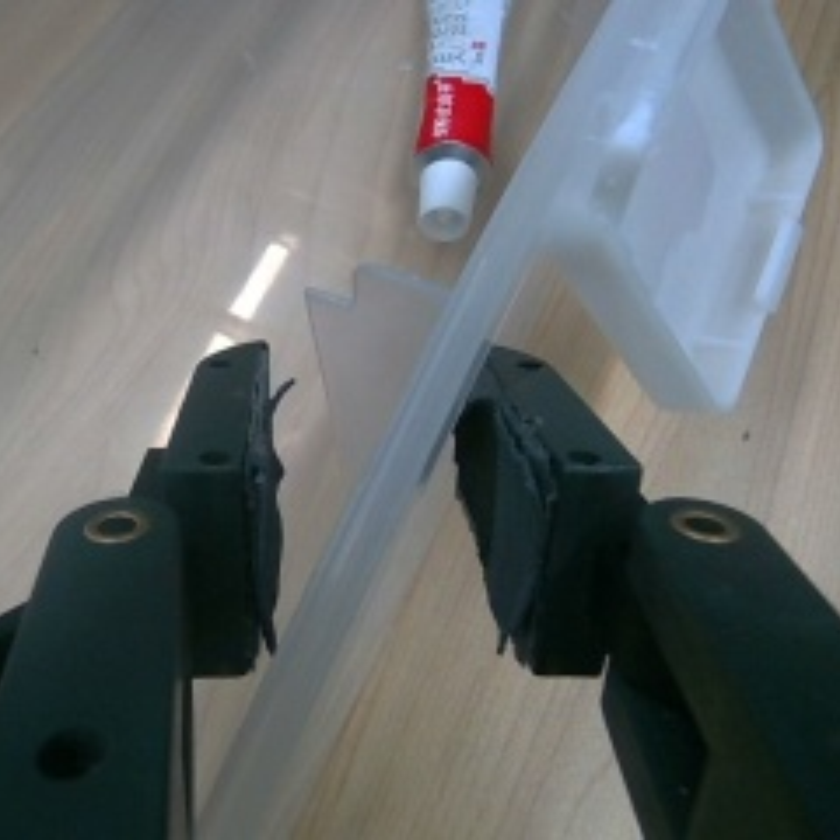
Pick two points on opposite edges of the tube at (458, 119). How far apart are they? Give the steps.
Physical size ≈ 1.8 cm
Opposite edges: (426, 117), (492, 122)
Size in the image = sqrt((492 - 426)^2 + (122 - 117)^2) = 66 px
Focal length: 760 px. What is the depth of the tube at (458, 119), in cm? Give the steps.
Distance = focal length * physical size / size in the image = 760 * 1.8 / 66 = 20.7 cm
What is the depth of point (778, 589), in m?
0.064
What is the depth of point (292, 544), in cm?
17.4
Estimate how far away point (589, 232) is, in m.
0.100
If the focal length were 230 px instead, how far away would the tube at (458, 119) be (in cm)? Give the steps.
Distance = focal length * physical size / size in the image = 230 * 1.8 / 66 = 6.3 cm
